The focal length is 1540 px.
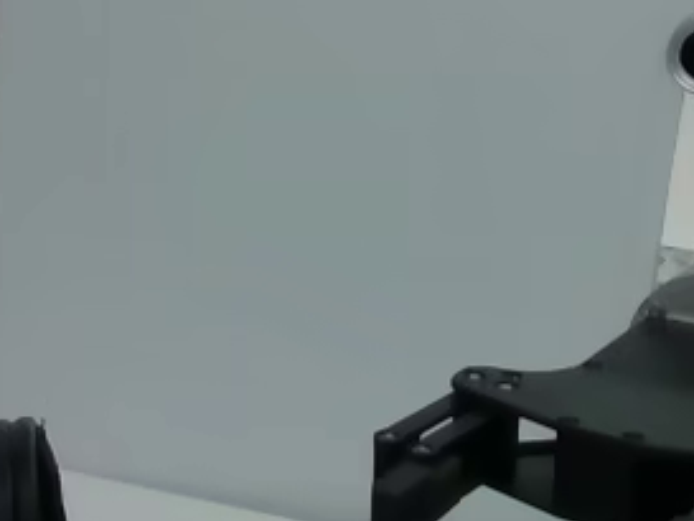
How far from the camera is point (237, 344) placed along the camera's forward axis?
0.901m

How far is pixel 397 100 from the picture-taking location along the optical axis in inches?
33.99

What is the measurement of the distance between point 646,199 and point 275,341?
223 mm

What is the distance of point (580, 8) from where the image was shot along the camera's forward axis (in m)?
0.837

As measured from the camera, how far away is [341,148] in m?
0.873

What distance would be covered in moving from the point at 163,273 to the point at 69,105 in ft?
0.374

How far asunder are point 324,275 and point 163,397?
12.4 cm

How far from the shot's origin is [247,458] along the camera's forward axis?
0.909 m

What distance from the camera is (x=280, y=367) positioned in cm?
89.8

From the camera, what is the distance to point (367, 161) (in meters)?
0.871

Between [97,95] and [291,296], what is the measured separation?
6.46 inches

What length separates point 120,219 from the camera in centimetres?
90.6

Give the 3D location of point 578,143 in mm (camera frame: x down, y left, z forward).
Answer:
(-63, -124, 846)

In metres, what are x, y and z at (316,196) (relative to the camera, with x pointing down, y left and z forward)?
(-0.036, 0.017, 0.880)

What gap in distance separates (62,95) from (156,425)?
204 mm

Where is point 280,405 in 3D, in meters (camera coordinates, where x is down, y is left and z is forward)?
(0.084, 0.038, 0.900)

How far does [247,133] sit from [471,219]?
136 millimetres

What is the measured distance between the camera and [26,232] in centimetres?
91.8
